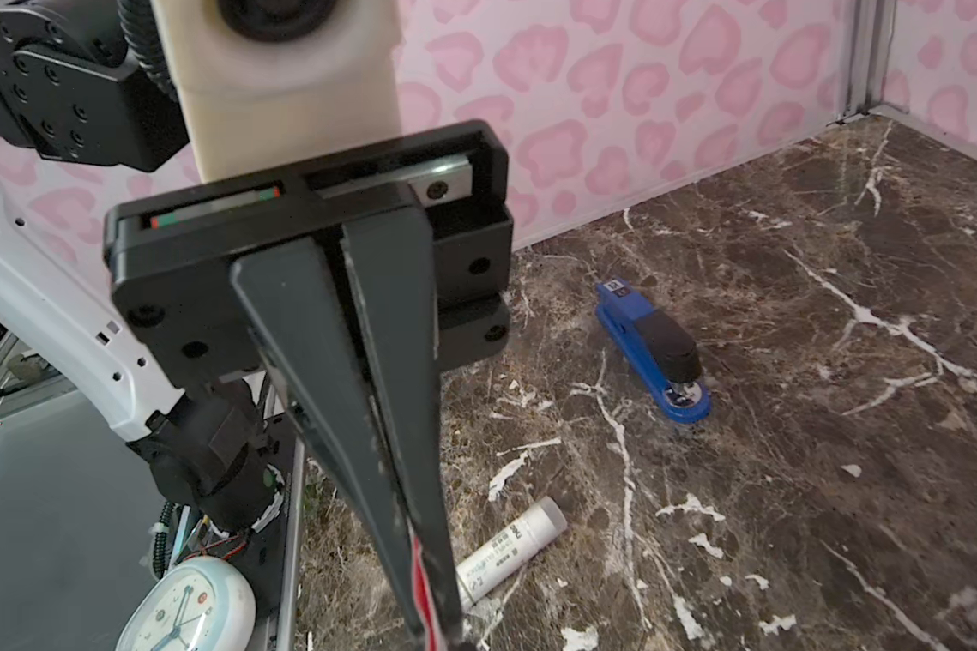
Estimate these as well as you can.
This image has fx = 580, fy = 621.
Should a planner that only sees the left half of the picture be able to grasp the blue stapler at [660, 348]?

No

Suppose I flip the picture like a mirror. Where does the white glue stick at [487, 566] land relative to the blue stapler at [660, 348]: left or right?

Right

